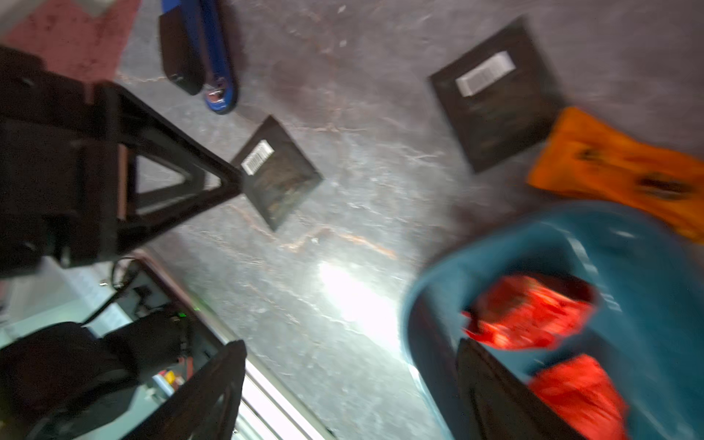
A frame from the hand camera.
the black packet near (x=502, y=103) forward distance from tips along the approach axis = 163 mm
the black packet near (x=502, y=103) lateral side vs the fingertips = right
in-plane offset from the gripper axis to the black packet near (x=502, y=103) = right: 128 mm / up: 75 mm
